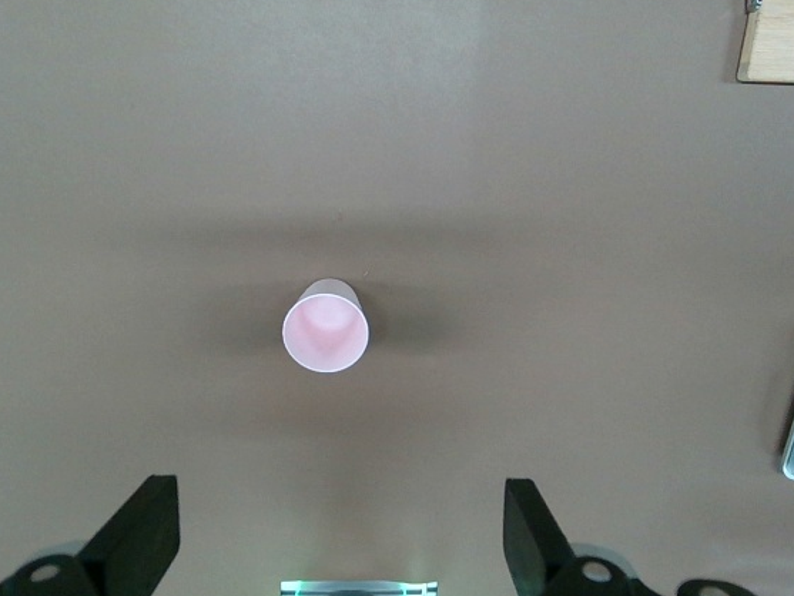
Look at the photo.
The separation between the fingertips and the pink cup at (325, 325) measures 40.5 centimetres.
